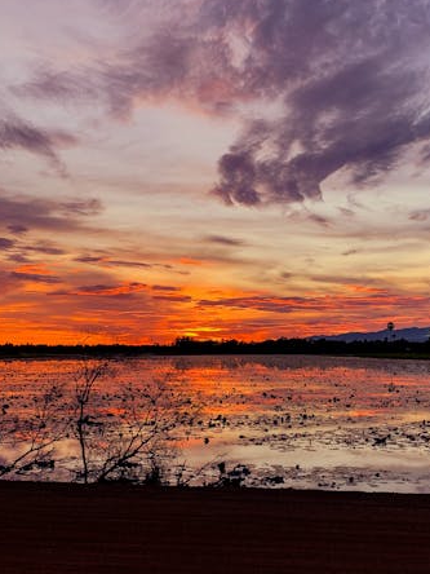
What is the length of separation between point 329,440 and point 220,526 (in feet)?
47.2

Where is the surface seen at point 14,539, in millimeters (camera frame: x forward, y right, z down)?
(9340, -2842, 3613)

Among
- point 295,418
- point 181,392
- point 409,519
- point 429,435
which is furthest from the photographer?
point 181,392

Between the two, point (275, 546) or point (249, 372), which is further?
point (249, 372)

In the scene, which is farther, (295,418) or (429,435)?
(295,418)

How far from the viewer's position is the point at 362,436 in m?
24.4

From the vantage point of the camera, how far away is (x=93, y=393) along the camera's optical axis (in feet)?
143

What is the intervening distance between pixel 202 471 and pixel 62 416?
14316 mm

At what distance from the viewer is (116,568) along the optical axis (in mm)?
7895

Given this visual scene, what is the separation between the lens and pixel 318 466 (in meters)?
18.9

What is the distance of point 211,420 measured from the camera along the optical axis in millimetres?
29734

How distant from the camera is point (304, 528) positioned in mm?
9936

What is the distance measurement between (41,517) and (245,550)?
3896mm

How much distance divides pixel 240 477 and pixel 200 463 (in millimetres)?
2933

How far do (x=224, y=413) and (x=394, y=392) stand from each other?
18649 millimetres

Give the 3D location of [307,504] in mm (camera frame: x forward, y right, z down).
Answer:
(11816, 1719, 4042)

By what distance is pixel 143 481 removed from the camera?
17.1 meters

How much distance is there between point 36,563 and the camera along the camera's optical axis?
26.8 ft

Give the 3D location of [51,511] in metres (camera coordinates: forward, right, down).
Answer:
(11.36, -2.84, 3.91)

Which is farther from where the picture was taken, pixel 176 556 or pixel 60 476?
pixel 60 476

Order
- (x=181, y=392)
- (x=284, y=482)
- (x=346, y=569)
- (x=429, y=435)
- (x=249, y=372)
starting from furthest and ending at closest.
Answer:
(x=249, y=372) > (x=181, y=392) > (x=429, y=435) > (x=284, y=482) > (x=346, y=569)

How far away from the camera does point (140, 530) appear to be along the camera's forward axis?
992cm

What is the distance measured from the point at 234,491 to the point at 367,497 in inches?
108
